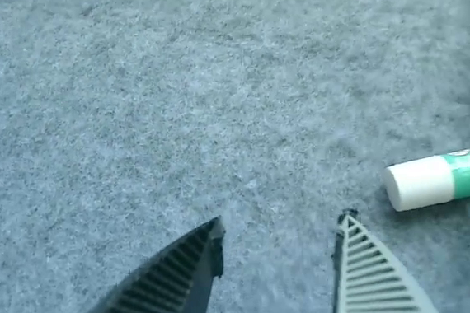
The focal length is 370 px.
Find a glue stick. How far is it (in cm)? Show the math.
Location: (438, 179)
Opposite edges: (439, 155), (449, 200)
Apparent span = sqrt((449 - 439)^2 + (200 - 155)^2) = 46 px
Physical span ≈ 1.9 cm
Distance = focal length * physical span / apparent span = 370 * 1.9 / 46 = 15.3 cm
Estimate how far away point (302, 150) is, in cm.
18.6
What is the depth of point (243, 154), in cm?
19.1
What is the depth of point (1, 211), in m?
0.21
